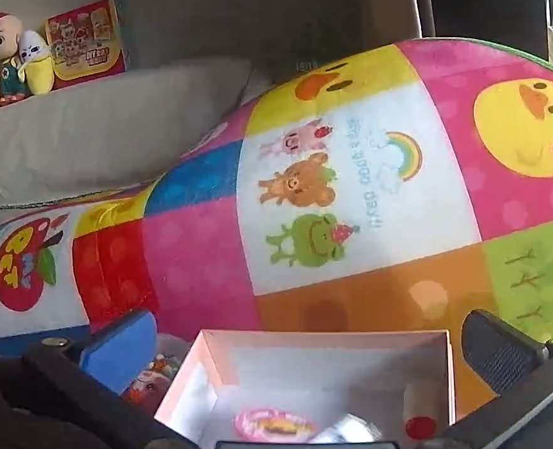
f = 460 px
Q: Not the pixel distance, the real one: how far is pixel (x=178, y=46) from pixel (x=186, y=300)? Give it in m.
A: 0.910 m
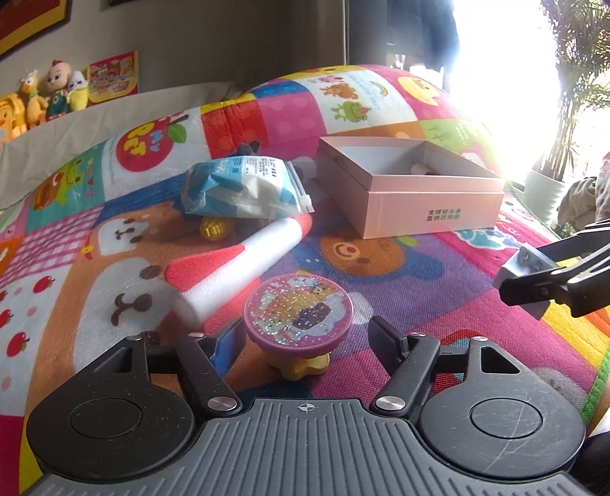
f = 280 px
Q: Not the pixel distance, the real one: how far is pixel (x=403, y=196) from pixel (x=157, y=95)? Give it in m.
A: 0.993 m
